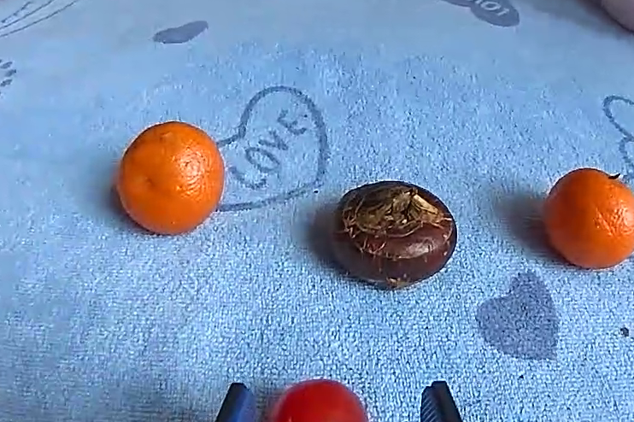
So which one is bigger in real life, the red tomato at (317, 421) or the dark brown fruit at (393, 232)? the dark brown fruit
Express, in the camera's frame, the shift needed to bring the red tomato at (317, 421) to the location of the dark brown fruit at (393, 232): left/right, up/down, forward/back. 2.2 cm right, 4.8 cm up and 4.2 cm forward
